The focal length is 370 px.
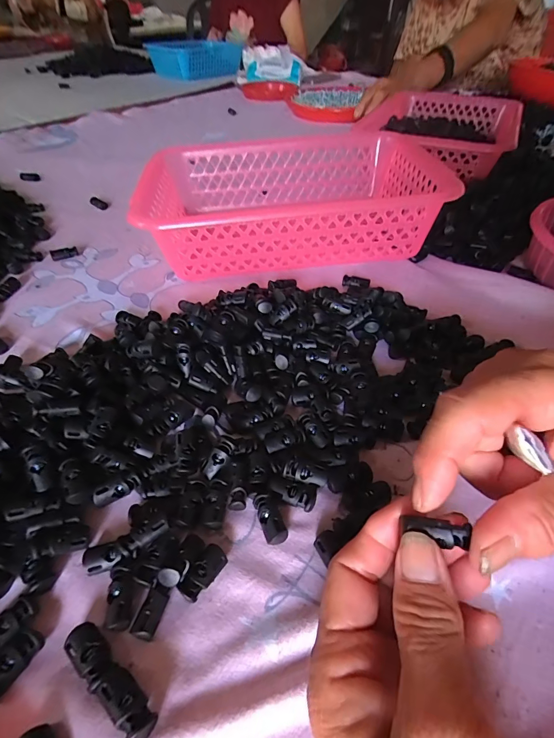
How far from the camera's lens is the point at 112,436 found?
0.235 m

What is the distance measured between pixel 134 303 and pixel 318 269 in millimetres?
187

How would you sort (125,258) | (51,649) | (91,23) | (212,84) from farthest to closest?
(91,23) → (212,84) → (125,258) → (51,649)

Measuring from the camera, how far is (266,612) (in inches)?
7.35

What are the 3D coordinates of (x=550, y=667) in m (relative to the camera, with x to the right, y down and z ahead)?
(0.126, 0.138, 0.173)

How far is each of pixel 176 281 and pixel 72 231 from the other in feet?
0.582

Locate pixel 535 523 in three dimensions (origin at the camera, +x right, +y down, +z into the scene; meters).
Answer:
(0.096, 0.058, 0.140)

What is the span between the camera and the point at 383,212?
0.337m

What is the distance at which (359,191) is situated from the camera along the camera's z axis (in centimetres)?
48.9

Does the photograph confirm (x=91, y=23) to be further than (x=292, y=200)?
Yes

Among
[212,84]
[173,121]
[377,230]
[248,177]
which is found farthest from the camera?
[212,84]

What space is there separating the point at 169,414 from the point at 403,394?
16.7 centimetres

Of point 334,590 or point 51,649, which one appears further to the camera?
point 51,649

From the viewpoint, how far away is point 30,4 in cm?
147.6

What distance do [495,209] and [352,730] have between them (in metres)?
0.492

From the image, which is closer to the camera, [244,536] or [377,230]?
[244,536]

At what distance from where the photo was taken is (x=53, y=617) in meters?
0.186

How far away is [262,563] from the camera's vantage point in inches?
7.97

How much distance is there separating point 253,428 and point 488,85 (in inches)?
44.22

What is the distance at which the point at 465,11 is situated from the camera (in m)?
0.852

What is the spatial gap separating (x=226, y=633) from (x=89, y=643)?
0.063m

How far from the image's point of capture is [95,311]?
35.2cm

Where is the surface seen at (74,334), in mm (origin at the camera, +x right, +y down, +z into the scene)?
(-176, -30, 326)
